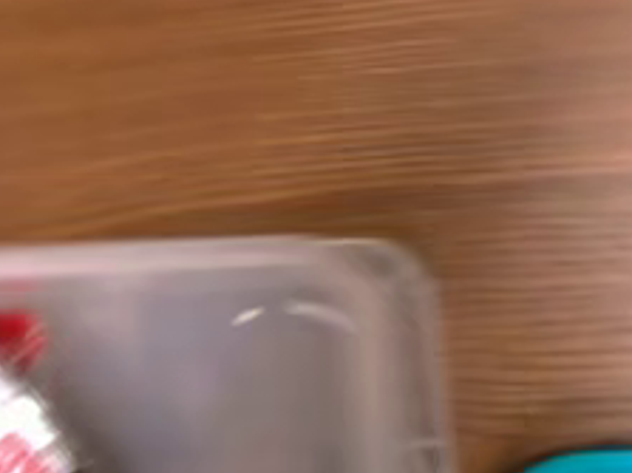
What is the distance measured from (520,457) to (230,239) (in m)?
0.126

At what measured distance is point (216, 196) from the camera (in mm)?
341

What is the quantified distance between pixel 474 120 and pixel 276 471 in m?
0.140

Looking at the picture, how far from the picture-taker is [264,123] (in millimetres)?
337

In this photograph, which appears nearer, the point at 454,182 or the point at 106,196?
the point at 454,182

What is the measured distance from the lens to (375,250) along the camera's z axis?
12.75 inches

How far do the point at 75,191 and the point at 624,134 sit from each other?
197mm

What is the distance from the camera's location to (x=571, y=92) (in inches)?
12.03

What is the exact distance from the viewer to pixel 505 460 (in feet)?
1.012

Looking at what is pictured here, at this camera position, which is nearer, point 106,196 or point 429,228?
point 429,228

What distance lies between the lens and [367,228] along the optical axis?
0.325 metres

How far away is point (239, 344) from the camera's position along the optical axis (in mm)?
337

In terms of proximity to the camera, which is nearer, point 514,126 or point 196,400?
point 514,126

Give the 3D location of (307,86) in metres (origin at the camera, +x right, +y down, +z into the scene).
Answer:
(-0.002, -0.053, 0.332)

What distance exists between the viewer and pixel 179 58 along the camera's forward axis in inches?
13.63

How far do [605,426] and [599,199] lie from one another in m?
0.077

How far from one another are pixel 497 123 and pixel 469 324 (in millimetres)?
70

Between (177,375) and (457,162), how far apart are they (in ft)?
0.405

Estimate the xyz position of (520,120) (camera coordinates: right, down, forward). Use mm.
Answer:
(70, -40, 311)

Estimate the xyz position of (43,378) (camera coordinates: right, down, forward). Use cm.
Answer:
(-9.3, 5.0, 35.7)

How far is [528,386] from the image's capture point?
0.307 meters
